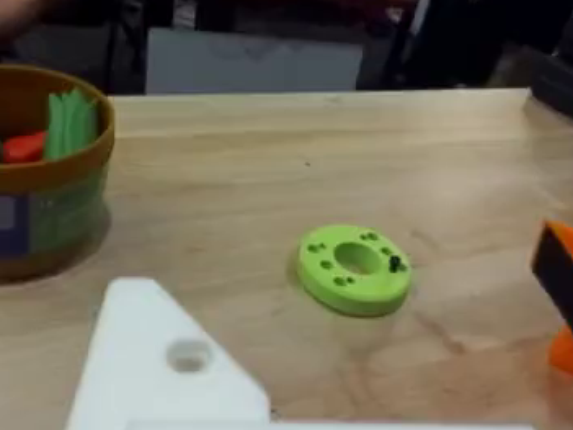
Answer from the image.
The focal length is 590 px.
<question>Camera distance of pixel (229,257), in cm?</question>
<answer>Looks like 46.2 cm.</answer>
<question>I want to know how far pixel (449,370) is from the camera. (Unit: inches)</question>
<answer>Maybe 16.2 in.</answer>
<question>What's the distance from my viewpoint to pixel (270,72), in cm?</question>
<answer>About 169.0 cm.</answer>
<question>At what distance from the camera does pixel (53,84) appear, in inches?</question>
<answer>Pixel (53,84) sits about 17.3 in away.</answer>
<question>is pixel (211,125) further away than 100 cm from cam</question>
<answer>No</answer>
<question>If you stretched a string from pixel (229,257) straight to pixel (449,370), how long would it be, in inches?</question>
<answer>About 7.1 in apart.</answer>
